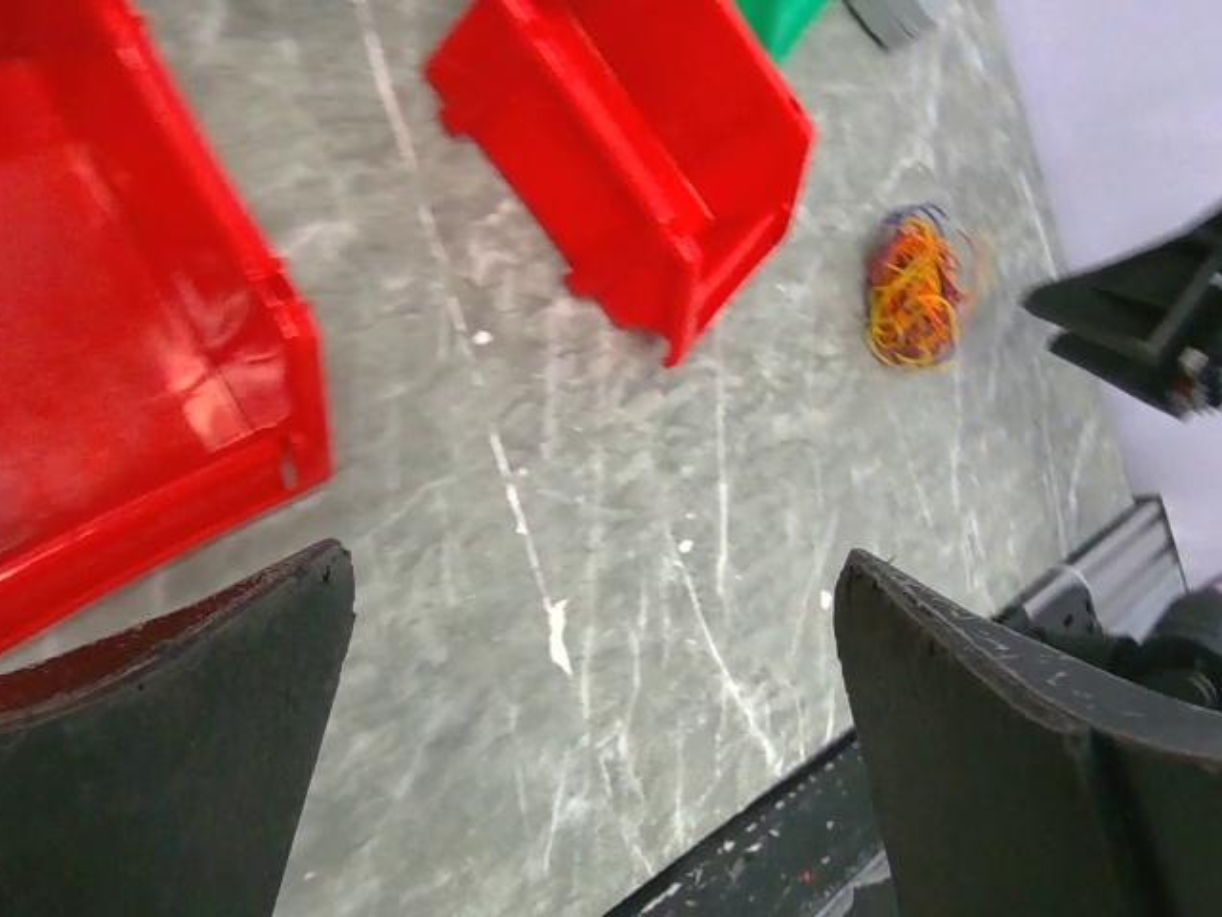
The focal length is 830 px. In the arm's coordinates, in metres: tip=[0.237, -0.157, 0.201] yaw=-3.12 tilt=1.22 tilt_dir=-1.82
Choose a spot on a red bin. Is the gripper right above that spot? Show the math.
Red bin: pixel (73, 386)
Going straight down, the gripper lands at: (295, 609)
Offset right in the image ≈ -0.079 m
Offset up in the image ≈ 0.068 m
Image right, in the arm's axes = (cos(yaw), sin(yaw)) = (cos(-3.12), sin(-3.12)) = (-1.000, -0.022)
Image up, in the arm's axes = (-sin(yaw), cos(yaw)) = (0.022, -1.000)
Move = offset right × image right + offset up × image up = -0.079 × (-1.000, -0.022) + 0.068 × (0.022, -1.000) = (0.080, -0.066) m
New position = tip + move = (0.237, -0.157) + (0.080, -0.066) = (0.317, -0.223) m
Distance to move = √(0.080² + (-0.066)²) = 0.104 m
Lined up (within 0.02 m)? 0.104 ≥ 0.02, so no
